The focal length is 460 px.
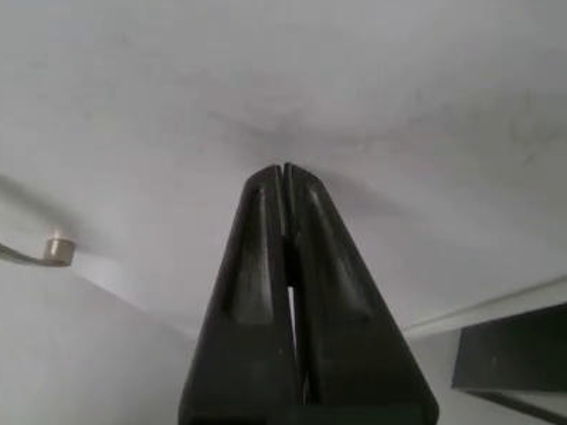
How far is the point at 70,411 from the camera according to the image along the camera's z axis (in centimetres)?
87.8

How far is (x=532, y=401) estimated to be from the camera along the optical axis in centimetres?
71.7

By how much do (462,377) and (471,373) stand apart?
0.032 m

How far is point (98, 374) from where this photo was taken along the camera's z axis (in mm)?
901

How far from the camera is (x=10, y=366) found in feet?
2.946

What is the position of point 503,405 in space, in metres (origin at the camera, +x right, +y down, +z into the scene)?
(0.410, 0.362, 0.909)

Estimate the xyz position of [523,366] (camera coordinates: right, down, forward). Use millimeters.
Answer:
(325, 209, 661)

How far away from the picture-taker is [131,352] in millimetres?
918

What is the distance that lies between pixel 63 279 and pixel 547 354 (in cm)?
86.4

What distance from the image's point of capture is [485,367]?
774 mm

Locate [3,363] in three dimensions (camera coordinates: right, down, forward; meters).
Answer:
(-0.559, 0.302, 0.898)

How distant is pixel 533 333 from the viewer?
2.171 feet

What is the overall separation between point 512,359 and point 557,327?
0.350ft

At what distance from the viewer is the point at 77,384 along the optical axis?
89.4cm

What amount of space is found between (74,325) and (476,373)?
75.5 centimetres

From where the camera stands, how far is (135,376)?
90.4 centimetres
